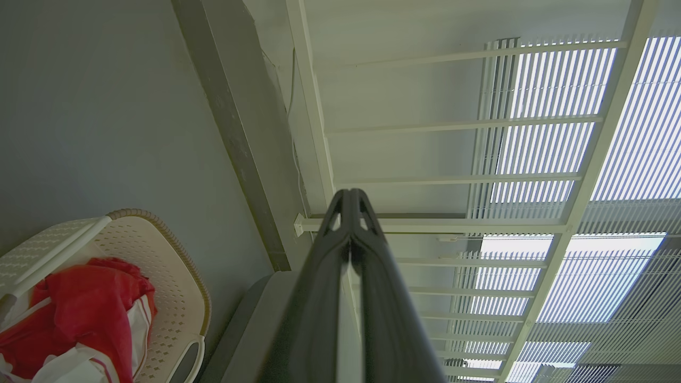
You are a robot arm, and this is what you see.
The camera's distance to the spot at (586, 264) comes out to one hundred ten centimetres.
Relative to the spot at (261, 271), the spot at (437, 167) is further back by sixteen centimetres.
As far as I can tell, the spot at (149, 127) is fifty-two centimetres from the camera.
Ranking the spot at (521, 268) and the spot at (75, 281) by depth, the farther comes out as the spot at (521, 268).
The distance between the lens and the spot at (489, 240) is one hundred six centimetres.
Between the spot at (149, 127) and the spot at (437, 167), the distance is ninety-eight centimetres.
